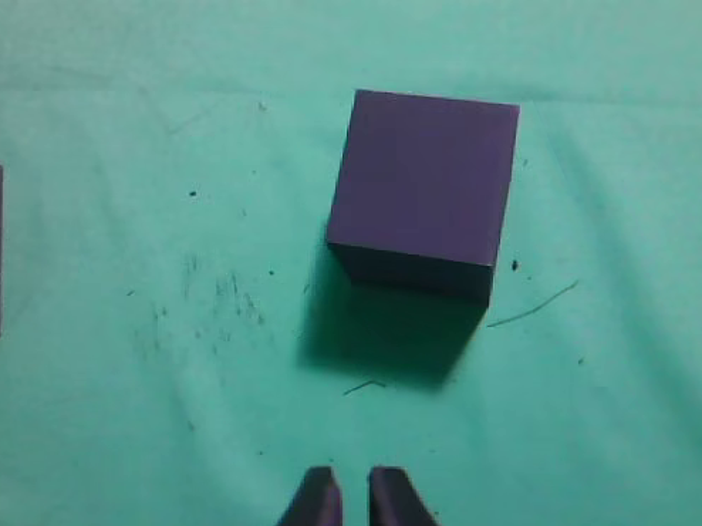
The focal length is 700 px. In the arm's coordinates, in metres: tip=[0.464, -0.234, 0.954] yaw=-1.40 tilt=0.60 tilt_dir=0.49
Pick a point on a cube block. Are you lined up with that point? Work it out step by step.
Cube block: at (422, 192)
Spot straight below the gripper: (422, 433)
Error right in the picture: about 0.006 m
Error up in the picture: about 0.081 m
Picture right, in the arm's axes = (cos(yaw), sin(yaw)) = (cos(-1.40), sin(-1.40)) = (0.170, -0.985)
Picture up, in the arm's axes = (-sin(yaw), cos(yaw)) = (0.985, 0.170)
Move = error right * picture right + error up * picture up = 0.006 * (0.170, -0.985) + 0.081 * (0.985, 0.170) = (0.081, 0.008) m
Target = tip + move = (0.464, -0.234) + (0.081, 0.008) = (0.545, -0.226) m
Length of the move = sqrt(0.081^2 + 0.008^2) = 0.081 m
Lined up (within 0.02 m)? 0.081 >= 0.02, so no
